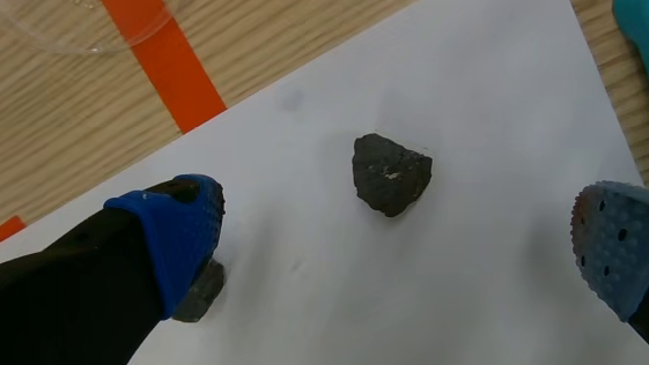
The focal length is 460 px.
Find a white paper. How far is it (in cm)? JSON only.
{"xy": [441, 332], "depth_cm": 17.5}
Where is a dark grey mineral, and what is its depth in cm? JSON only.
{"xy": [392, 176], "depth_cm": 14.3}
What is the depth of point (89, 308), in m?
0.07
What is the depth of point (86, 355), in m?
0.07
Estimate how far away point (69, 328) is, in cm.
6.9
